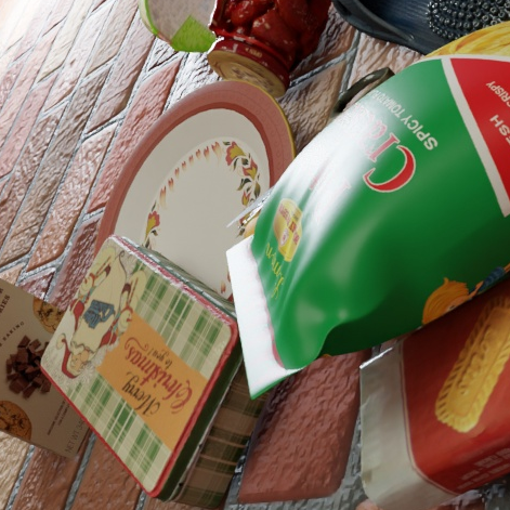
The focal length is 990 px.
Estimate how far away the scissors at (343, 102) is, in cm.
66.9
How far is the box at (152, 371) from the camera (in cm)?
65.1
